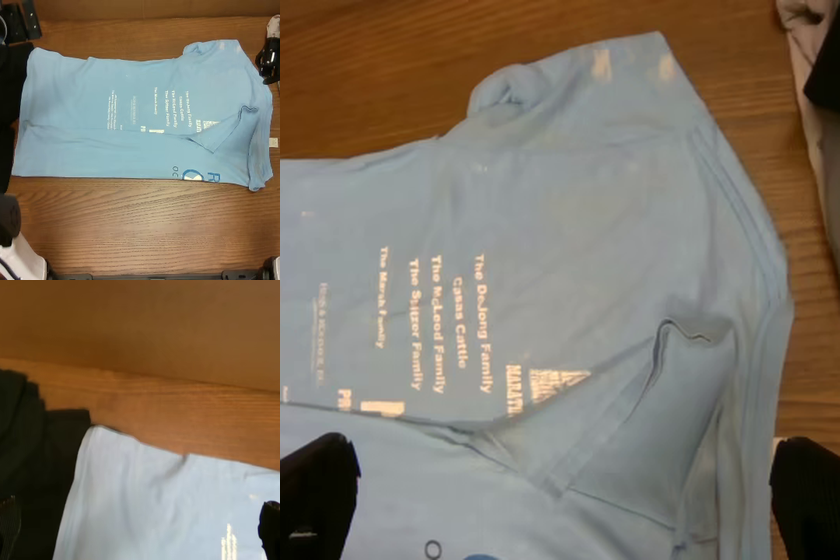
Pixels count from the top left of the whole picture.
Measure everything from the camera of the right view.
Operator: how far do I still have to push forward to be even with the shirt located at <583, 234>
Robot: Still 306 millimetres.
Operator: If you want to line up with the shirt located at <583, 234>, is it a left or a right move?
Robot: That's right.
